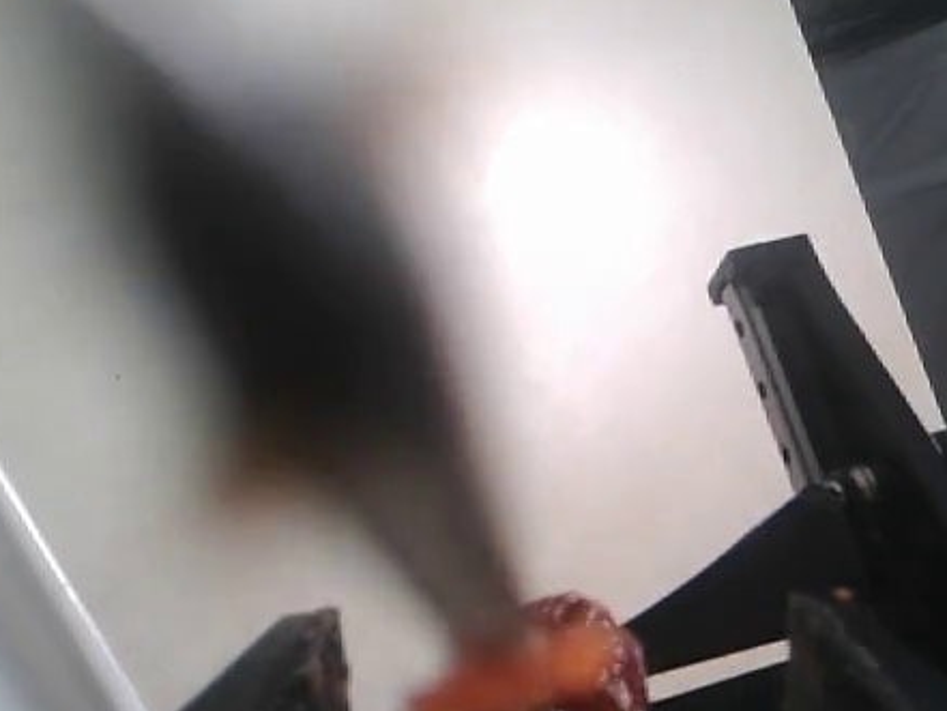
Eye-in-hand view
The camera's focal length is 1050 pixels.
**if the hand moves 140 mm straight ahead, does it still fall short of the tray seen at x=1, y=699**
No

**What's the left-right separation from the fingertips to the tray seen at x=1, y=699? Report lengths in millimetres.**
Left 129 mm

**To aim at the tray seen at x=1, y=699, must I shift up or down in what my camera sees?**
Down

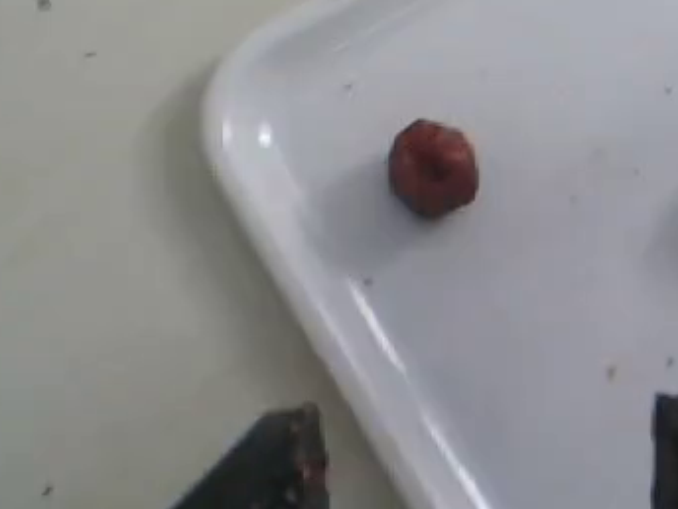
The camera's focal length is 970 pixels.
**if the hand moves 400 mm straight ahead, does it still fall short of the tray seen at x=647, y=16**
No

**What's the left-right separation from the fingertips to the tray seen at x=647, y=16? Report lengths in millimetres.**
Right 53 mm

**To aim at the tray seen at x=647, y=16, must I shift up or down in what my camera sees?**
Up

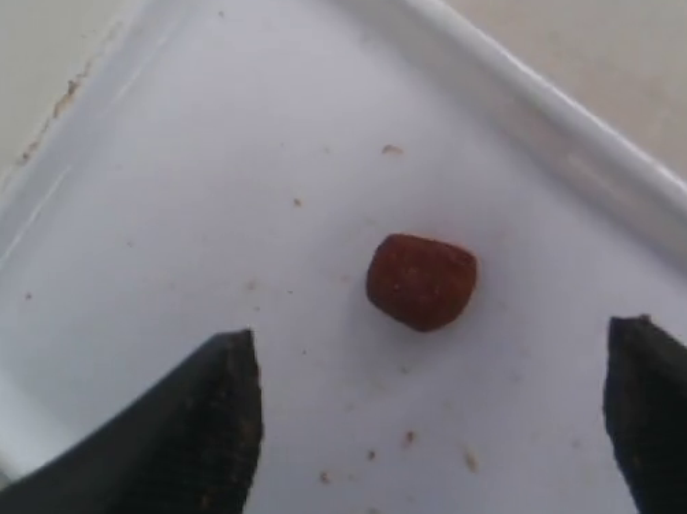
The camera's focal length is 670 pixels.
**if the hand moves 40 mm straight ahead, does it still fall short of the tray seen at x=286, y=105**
Yes

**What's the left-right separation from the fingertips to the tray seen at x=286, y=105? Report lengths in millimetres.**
Left 42 mm

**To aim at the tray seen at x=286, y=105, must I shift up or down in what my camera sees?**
Up

